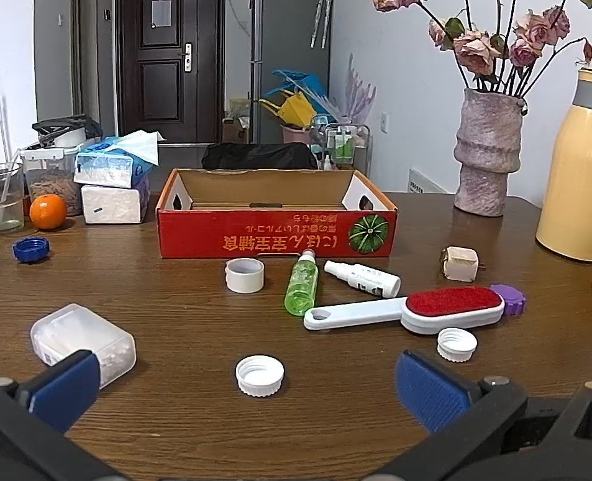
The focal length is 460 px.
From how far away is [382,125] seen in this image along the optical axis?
2.223m

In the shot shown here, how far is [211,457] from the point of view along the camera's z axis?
31.4cm

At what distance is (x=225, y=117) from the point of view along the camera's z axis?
4915 millimetres

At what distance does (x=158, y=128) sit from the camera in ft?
15.963

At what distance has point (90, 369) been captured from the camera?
12.4 centimetres

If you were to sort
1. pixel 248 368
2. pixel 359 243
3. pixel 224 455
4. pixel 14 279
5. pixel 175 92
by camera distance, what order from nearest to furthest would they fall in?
pixel 224 455
pixel 248 368
pixel 14 279
pixel 359 243
pixel 175 92

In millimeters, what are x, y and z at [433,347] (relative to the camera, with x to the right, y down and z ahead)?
(146, 111, 463)

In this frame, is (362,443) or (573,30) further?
(573,30)

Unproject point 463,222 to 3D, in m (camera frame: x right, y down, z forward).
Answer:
(0.316, -0.033, 0.834)

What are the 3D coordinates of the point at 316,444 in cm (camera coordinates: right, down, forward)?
(1.8, 15.7, 33.6)

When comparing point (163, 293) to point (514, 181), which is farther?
point (514, 181)

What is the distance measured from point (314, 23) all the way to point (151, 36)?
2.246 meters

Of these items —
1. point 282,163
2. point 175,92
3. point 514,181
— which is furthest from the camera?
point 175,92

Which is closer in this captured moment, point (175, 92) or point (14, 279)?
point (14, 279)

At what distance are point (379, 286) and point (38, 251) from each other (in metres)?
0.459

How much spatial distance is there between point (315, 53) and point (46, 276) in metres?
3.047

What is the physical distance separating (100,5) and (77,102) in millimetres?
1128

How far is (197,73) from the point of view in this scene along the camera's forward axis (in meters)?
4.721

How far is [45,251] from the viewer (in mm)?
589

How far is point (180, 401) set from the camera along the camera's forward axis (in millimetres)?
369

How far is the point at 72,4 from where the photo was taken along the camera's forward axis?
10.178 ft

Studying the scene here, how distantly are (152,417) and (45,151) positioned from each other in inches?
21.88

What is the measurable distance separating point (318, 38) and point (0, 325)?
3187mm
